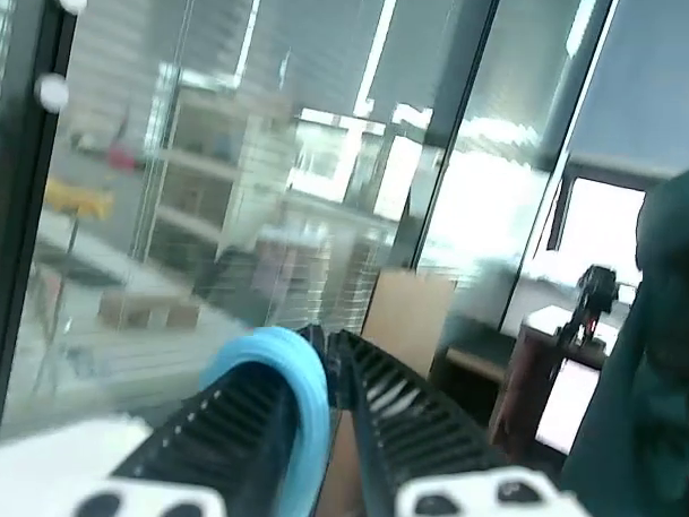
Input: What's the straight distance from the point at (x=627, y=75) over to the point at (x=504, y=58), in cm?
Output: 103.3
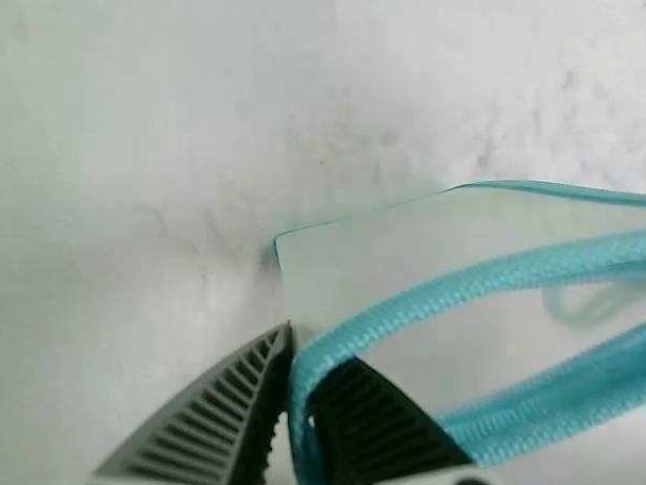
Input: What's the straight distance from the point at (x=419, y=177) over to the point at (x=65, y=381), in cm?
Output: 25.6
